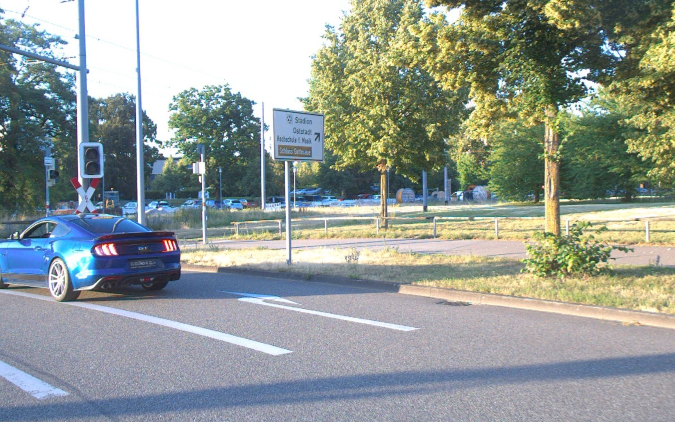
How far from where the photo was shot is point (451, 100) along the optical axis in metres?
23.8

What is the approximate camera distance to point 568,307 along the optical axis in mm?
9161

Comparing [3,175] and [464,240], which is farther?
[3,175]

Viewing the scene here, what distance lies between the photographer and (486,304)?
32.3 ft

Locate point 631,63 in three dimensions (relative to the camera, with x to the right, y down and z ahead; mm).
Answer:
(5664, -2696, 12608)

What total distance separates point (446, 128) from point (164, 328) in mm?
17872

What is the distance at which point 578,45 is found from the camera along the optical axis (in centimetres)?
1354

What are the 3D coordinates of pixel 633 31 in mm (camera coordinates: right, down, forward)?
(5109, -2954, 11304)

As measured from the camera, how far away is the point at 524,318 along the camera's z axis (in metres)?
8.58

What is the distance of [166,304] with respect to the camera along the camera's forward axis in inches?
403

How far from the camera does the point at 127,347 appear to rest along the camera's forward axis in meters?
7.14

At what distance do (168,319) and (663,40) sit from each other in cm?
873

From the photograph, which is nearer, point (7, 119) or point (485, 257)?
point (485, 257)

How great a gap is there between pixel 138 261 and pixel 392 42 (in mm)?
6644

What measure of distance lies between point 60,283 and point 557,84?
936 cm

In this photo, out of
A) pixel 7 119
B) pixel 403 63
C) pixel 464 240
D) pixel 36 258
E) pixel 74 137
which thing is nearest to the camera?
pixel 36 258

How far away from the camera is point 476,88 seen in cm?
1333

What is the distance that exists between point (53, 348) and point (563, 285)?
756 centimetres

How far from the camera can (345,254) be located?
17.1 metres

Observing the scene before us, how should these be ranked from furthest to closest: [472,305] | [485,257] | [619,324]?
[485,257] > [472,305] > [619,324]

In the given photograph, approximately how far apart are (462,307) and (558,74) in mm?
4887

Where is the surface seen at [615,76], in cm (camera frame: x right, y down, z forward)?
(561, -259, 1321)
